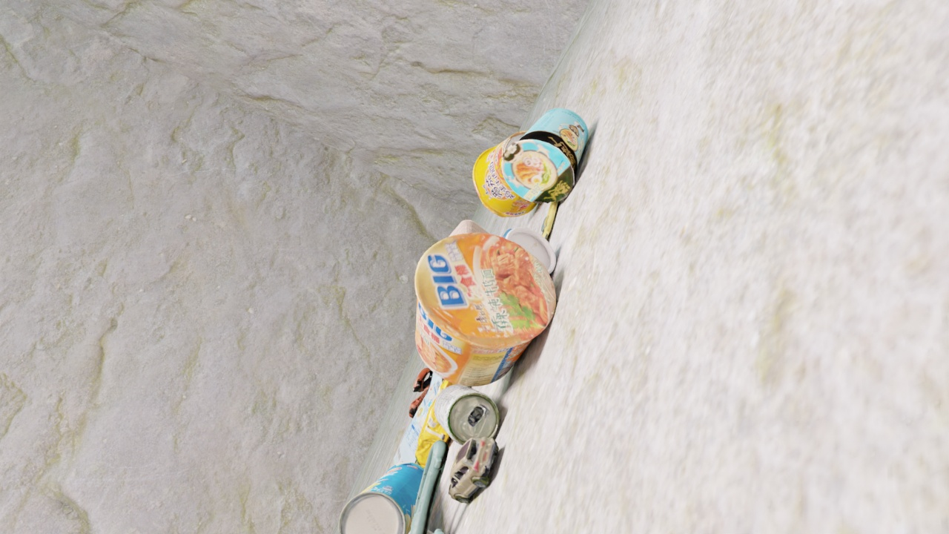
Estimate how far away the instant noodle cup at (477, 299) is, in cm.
74.8
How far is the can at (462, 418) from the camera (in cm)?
76.5
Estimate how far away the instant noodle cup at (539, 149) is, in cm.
99.6
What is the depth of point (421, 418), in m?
1.118
